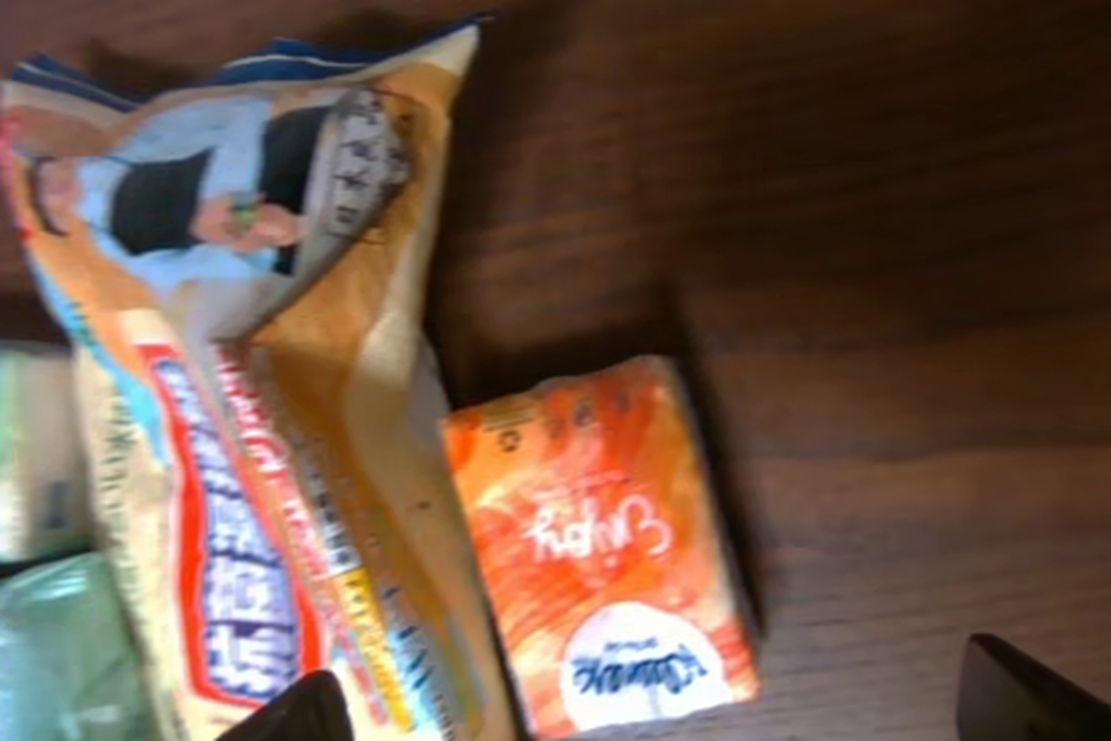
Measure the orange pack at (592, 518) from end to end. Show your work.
Physical size ≈ 7.4 cm
Edge pixels: (554, 380), (649, 719)
Apparent size = √((649 - 554)² + (719 - 380)²) = 352 px
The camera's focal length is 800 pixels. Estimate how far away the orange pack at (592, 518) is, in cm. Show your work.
Distance from the camera = focal length × physical size / apparent size = 800 × 7.4 / 352 = 16.8 cm
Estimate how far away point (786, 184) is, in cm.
18.1
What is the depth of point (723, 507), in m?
0.187
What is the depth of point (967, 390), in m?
0.176
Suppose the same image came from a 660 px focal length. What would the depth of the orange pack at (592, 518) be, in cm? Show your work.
Distance from the camera = focal length × physical size / apparent size = 660 × 7.4 / 352 = 13.9 cm
